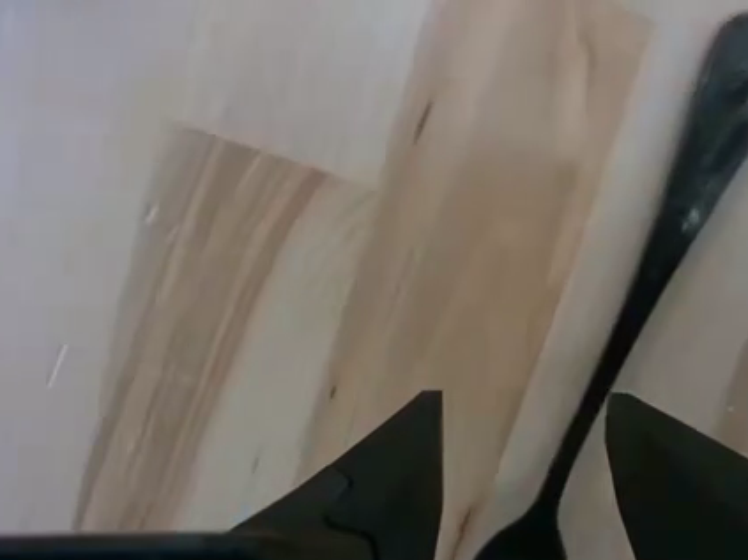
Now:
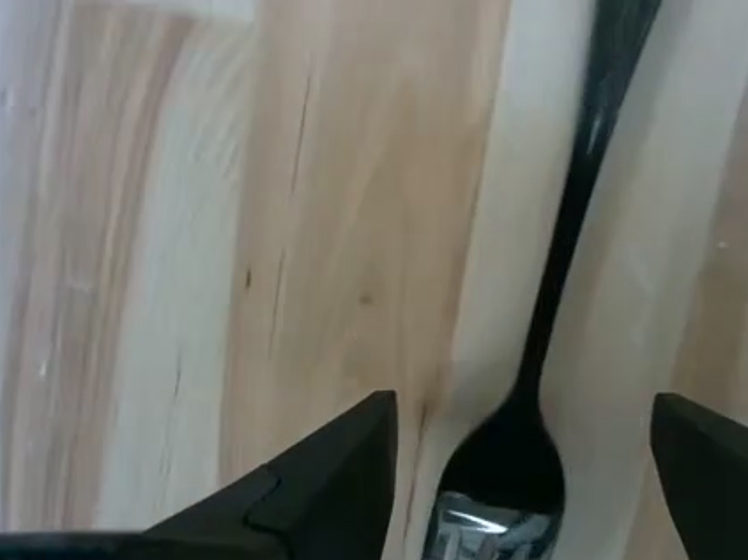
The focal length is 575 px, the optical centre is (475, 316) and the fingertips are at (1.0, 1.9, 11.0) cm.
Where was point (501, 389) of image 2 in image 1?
[528, 501]
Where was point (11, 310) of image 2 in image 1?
[113, 391]
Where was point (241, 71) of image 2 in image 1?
[359, 223]
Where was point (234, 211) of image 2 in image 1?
[332, 335]
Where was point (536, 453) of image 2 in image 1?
[548, 554]
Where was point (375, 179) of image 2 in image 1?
[459, 322]
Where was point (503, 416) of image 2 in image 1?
[526, 523]
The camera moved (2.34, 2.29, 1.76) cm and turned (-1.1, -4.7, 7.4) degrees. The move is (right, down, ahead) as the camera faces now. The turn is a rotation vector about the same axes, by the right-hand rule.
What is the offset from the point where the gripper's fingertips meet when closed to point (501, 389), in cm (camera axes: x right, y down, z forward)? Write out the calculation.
Same point in image 1: (528, 501)
Lens distortion: small
With the camera's turn undone = (528, 501) rotated by (1.1, 4.7, -7.4) degrees = (598, 480)
Parallax in x = 598 - 501 = 97 px
Pixels from centre = 598 - 475 = 123 px
Depth = (focal length * move right - pixels from centre * move ahead) / parallax = (575 * 2.34 - 123 * 1.76) / 97 = (1345.5 - 216.48) / 97 = 1129.02 / 97 = 11.6 cm
Right of the camera = (x - centre x) * depth / focal length = (501 - 475) * 11.6 / 575 = 0.5 cm
Down from the camera = (y - centre y) * depth / focal length = (389 - 316) * 11.6 / 575 = 1.5 cm
Offset = (right, down, depth) - fingertips = (0.5, 1.5, 11.6) - (1.0, 1.9, 11.0) = (-0.5, -0.4, 0.6) cm
If I closed now, would that point be between the fingertips? maybe
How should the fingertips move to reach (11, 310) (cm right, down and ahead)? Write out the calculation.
Same point in image 1: (113, 391)
Lens distortion: small
With the camera's turn undone = (113, 391) rotated by (1.1, 4.7, -7.4) degrees = (188, 417)
Parallax in x = 188 - 11 = 177 px
Pixels from centre = 188 - 475 = -287 px
Depth = (focal length * move right - pixels from centre * move ahead) / parallax = (575 * 2.34 - (-287) * 1.76) / 177 = (1345.5 - (-505.12)) / 177 = 1850.62 / 177 = 10.5 cm
Right of the camera = (x - centre x) * depth / focal length = (11 - 475) * 10.5 / 575 = -8.5 cm
Down from the camera = (y - centre y) * depth / focal length = (310 - 316) * 10.5 / 575 = -0.1 cm
Offset = (right, down, depth) - fingertips = (-8.5, -0.1, 10.5) - (1.0, 1.9, 11.0) = (-9.5, -2.0, -0.5) cm
If I closed now, would that point be between the fingertips? no
